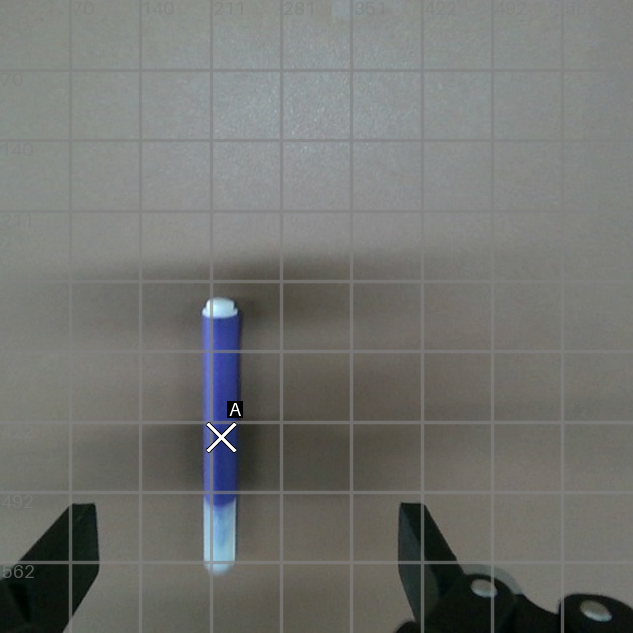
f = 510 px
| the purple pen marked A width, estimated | 0.6 inches |
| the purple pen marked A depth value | 9.1 inches |
